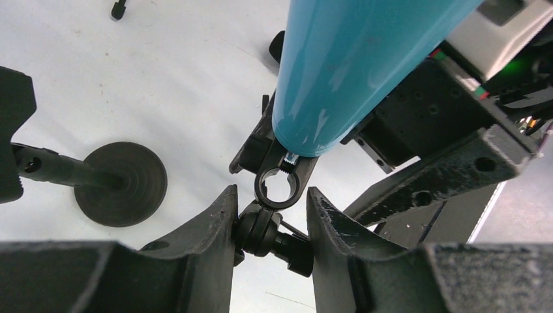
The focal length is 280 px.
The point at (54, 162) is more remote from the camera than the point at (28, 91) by 4.1 cm.
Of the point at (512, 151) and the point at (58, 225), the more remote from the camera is the point at (58, 225).
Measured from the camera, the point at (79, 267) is 3.2 cm away.
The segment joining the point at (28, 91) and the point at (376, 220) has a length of 22.1 cm.
